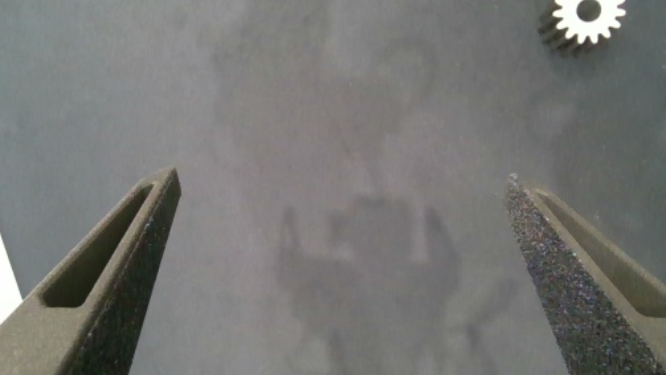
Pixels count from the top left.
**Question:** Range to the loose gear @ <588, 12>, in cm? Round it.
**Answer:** Looks like 29 centimetres.

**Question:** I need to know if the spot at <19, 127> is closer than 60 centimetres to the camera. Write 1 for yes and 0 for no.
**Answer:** 1

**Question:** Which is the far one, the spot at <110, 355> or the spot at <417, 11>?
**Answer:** The spot at <417, 11> is further away.

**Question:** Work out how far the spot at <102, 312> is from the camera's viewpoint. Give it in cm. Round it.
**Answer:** Roughly 7 centimetres.

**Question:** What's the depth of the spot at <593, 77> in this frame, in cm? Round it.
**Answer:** Estimated at 30 centimetres.

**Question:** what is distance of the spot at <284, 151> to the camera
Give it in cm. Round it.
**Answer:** It's about 32 centimetres away.

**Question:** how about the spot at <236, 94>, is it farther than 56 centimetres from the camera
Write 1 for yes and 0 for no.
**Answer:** 0

